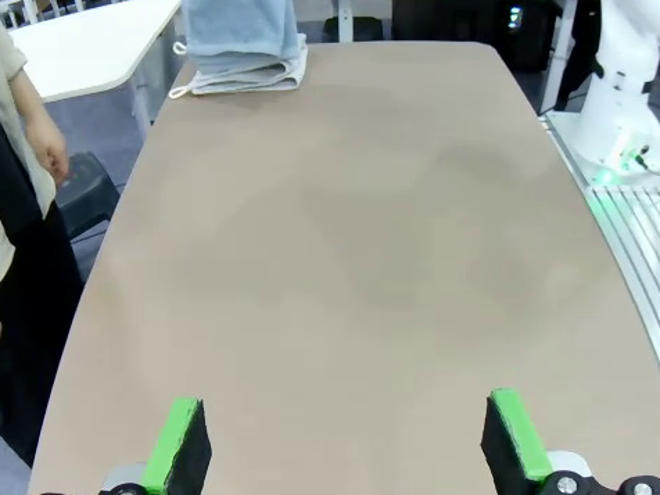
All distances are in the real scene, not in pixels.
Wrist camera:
How far is it from the spot at pixel (339, 56) over to the spot at pixel (583, 99)?
About 219 cm, straight-line.
What's the distance to the spot at pixel (339, 56) from the camera position?
88 cm or so.
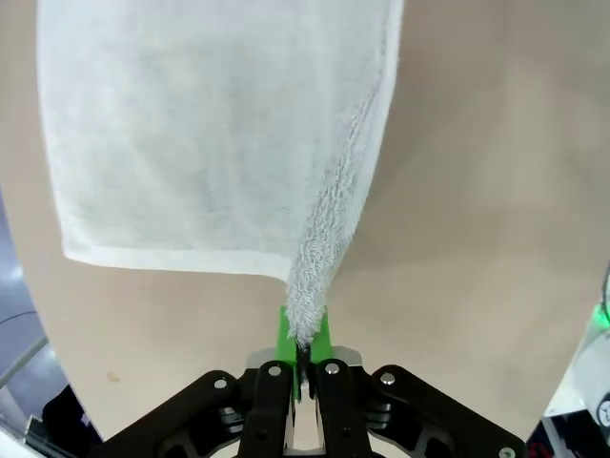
How far is it from the spot at pixel (468, 374) over to the spot at pixel (198, 318)?
About 24 cm, straight-line.
What's the distance to the spot at pixel (191, 84) from the camera position?
21 cm or so.
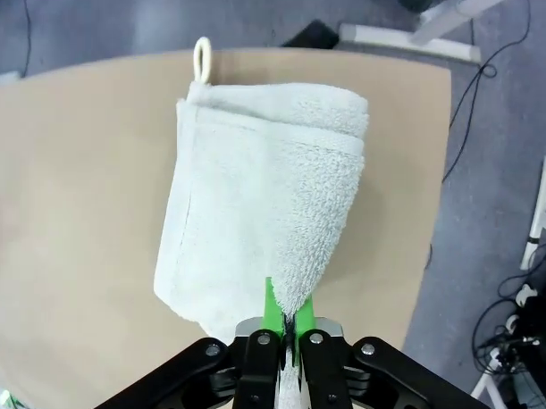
How far is it from the spot at pixel (500, 178) over to the spot at pixel (330, 329)?
About 130 cm, straight-line.
What's the distance to the spot at pixel (330, 329) from the camera position?
11 cm or so.
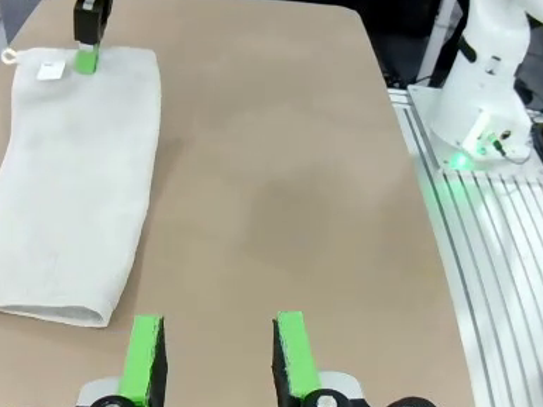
How far is it from the spot at pixel (308, 35) over to the spot at pixel (199, 310)?
About 54 cm, straight-line.
What's the distance to the spot at pixel (199, 310) from the camera position?
46 cm or so.
